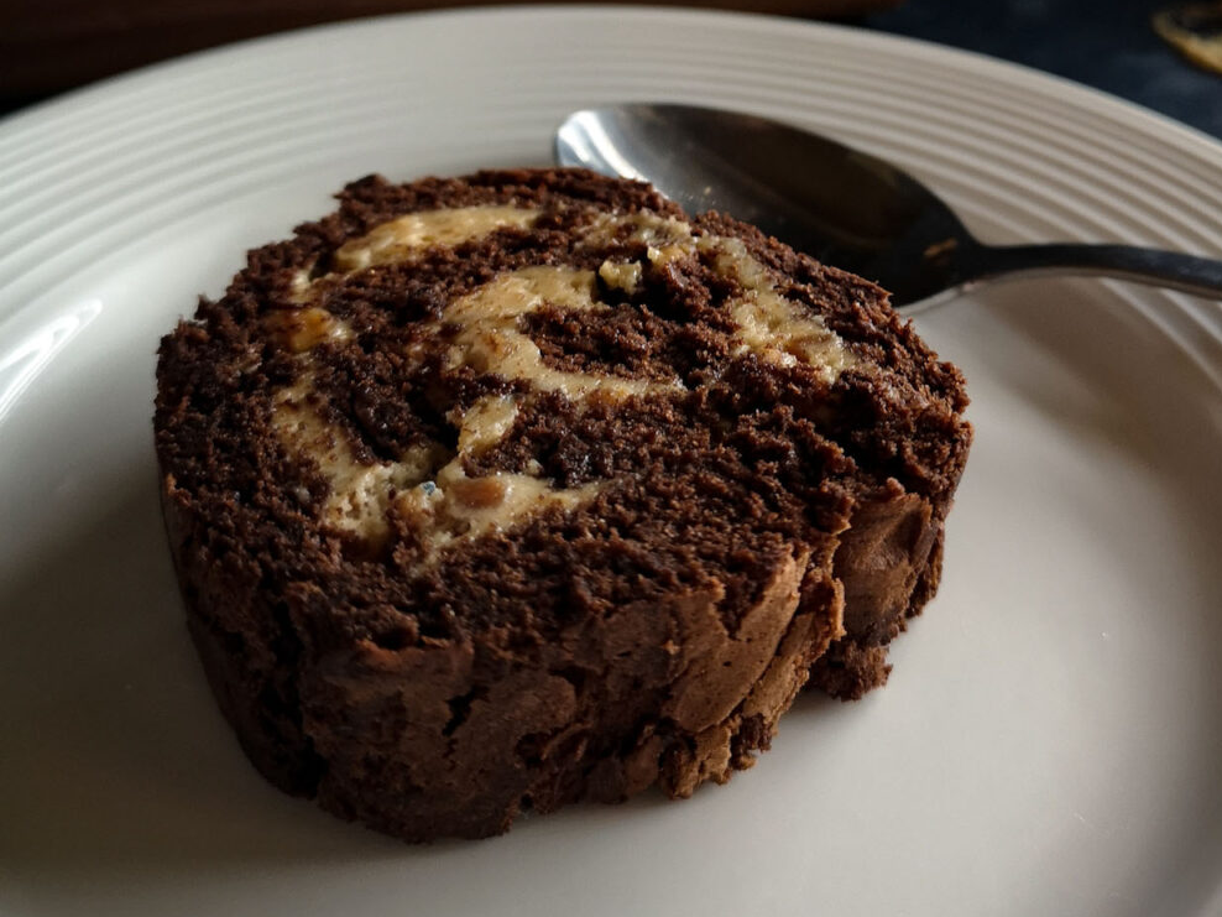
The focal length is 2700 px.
<question>Is the chocolate swiss roll at column 544, row 496 less than 680 millimetres out from the lens?</question>
<answer>Yes.</answer>
<question>Between the spot at column 1207, row 74 and the spot at column 173, row 812, which is at greater depth?</question>
<answer>The spot at column 1207, row 74 is the more distant one.</answer>
<question>Report the depth value at the spot at column 309, row 411.</question>
<answer>Somewhere near 311 millimetres.</answer>
<question>What distance separates the spot at column 1207, row 74 from the chocolate swiss roll at column 544, row 496?</question>
<answer>Looks like 176 millimetres.</answer>
<question>camera to the spot at column 747, row 300 distance pls</question>
<answer>326 millimetres, roughly.</answer>
<question>what's the real distance the spot at column 309, row 411 to the spot at column 173, row 812</question>
<answer>47 millimetres</answer>
